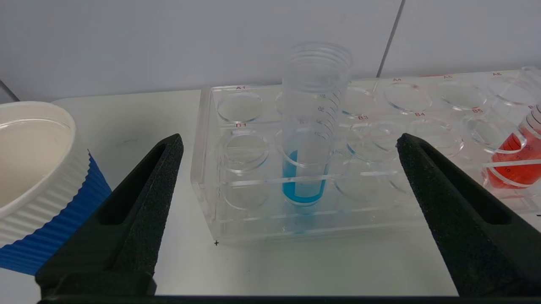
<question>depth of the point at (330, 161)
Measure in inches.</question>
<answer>~6.7 inches</answer>
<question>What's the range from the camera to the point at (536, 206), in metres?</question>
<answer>~0.211 metres</answer>
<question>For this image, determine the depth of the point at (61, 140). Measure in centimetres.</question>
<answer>~17.7 centimetres</answer>
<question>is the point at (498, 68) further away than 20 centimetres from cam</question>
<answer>yes</answer>
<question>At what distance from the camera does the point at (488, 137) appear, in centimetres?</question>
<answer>~19.3 centimetres</answer>
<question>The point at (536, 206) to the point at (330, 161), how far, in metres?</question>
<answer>~0.180 metres</answer>
